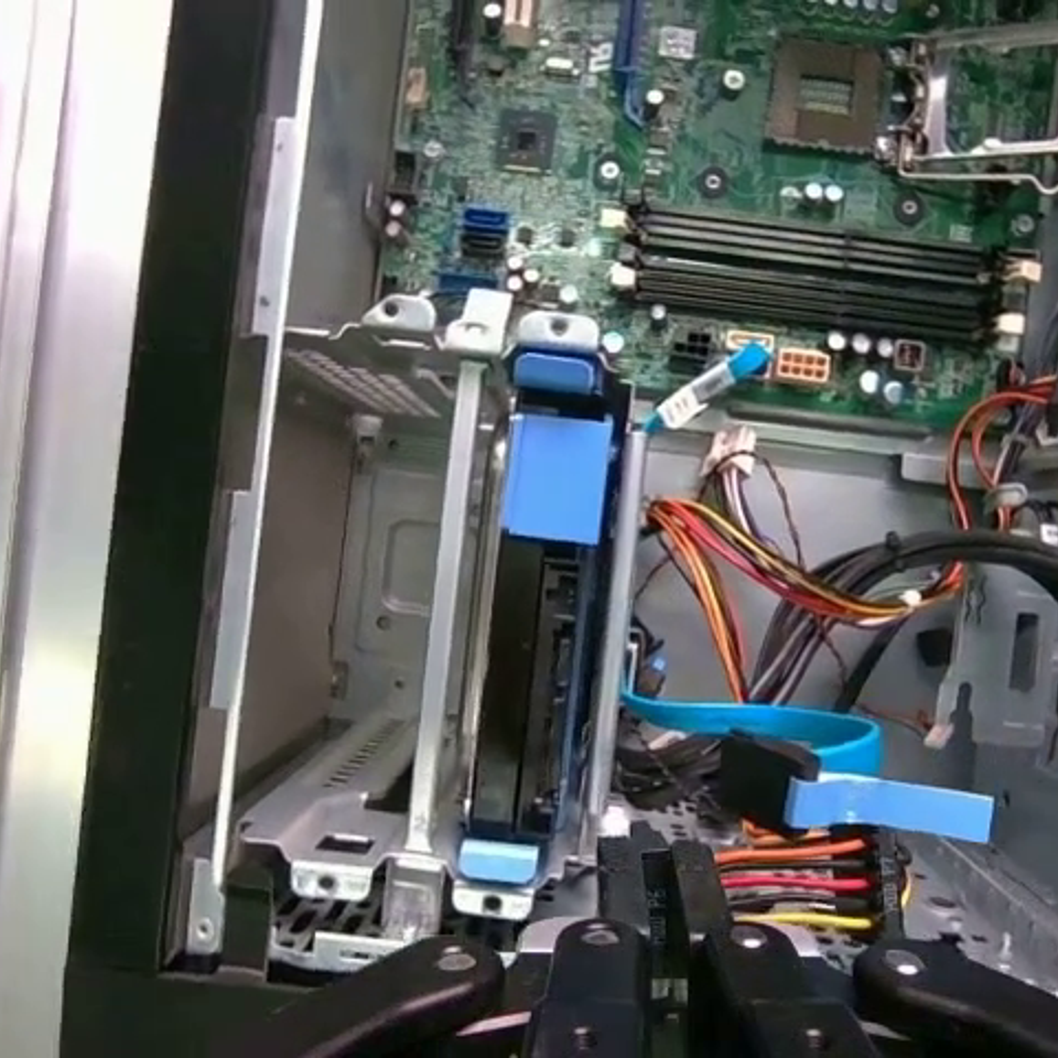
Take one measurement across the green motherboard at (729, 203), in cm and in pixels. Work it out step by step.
True size ≈ 24.5 cm
Edges: (391, 190), (1039, 216)
Apparent size = √((1039 − 391)² + (216 − 190)²) = 649 px
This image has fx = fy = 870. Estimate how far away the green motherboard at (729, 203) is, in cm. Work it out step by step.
Depth = focal length × true size / apparent size = 870 × 24.5 / 649 = 32.8 cm
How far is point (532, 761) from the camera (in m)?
0.192
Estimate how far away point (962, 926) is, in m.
0.235
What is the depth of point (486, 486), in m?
0.196
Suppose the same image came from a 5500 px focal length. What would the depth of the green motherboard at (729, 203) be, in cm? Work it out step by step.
Depth = focal length × true size / apparent size = 5500 × 24.5 / 649 = 207.6 cm
